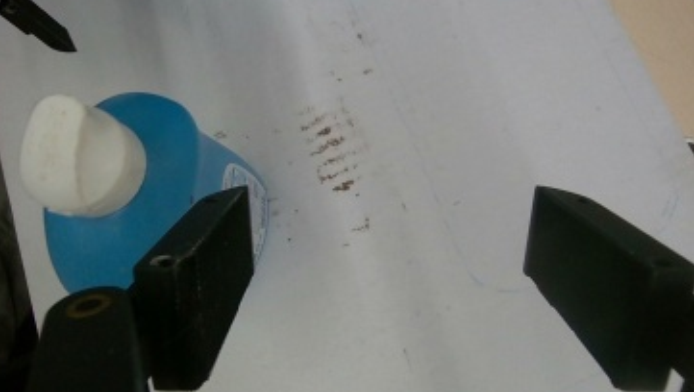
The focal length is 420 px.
Give the depth of the spot at pixel (654, 114) relative to the camera.
(1) 105.1 cm (2) 32.5 cm (3) 48.1 cm (4) 71.1 cm
(2)
From where this photo was taken, how far away is the bottle at (125, 191)?
(1) 6.9 cm (2) 2.0 cm (3) 13.1 cm (4) 3.7 cm
(3)
Say the depth of the spot at pixel (654, 143).
(1) 32.1 cm (2) 46.8 cm
(1)
Give the depth of the spot at pixel (52, 189) relative to the camera.
(1) 7.7 cm (2) 11.8 cm
(2)
